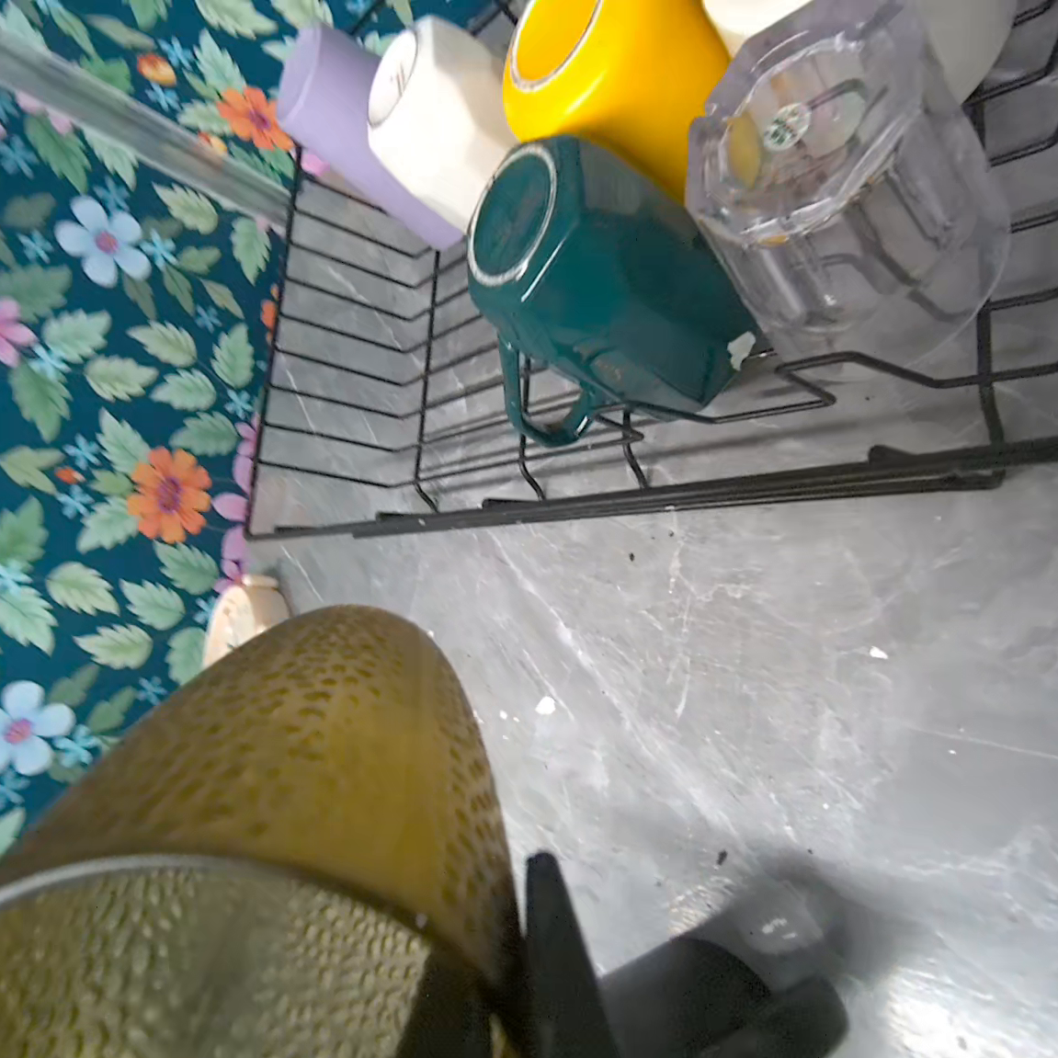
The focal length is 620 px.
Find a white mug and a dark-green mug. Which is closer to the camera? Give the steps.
White mug: at (440, 135), depth ≈ 30.6 cm
Dark-green mug: at (600, 285), depth ≈ 21.8 cm
Compare the depths: 21.8 < 30.6
Closer to the camera: dark-green mug
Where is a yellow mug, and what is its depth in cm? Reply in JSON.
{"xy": [612, 66], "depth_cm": 22.7}
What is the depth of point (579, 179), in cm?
20.8
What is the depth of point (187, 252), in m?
0.771
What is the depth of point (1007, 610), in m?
0.216
